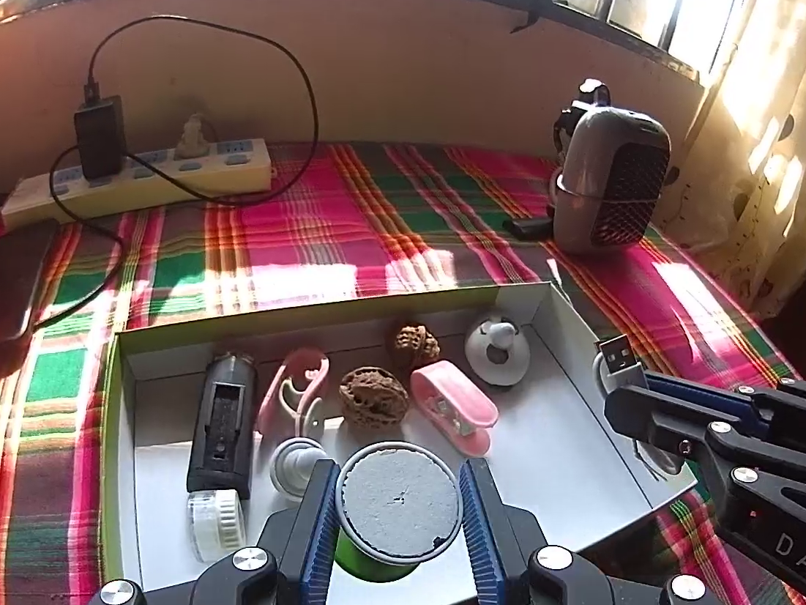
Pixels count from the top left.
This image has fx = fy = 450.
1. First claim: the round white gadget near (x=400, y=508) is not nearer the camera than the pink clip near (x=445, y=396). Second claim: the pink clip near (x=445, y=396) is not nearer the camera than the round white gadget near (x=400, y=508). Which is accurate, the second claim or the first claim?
The second claim.
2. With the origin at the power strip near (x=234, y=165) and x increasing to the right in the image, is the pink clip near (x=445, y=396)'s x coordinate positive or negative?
Positive.
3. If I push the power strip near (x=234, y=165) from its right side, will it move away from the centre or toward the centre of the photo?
Away from the centre.
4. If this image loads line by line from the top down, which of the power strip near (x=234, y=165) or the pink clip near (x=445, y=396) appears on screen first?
The power strip.
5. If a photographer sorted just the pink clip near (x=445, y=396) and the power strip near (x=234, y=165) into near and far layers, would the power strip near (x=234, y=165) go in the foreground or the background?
The background.
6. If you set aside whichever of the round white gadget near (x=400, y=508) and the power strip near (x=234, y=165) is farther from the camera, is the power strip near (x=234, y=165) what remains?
No.
